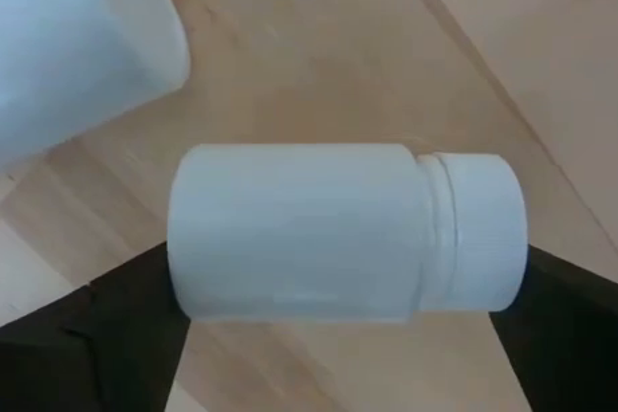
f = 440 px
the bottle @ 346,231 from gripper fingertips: 29 mm
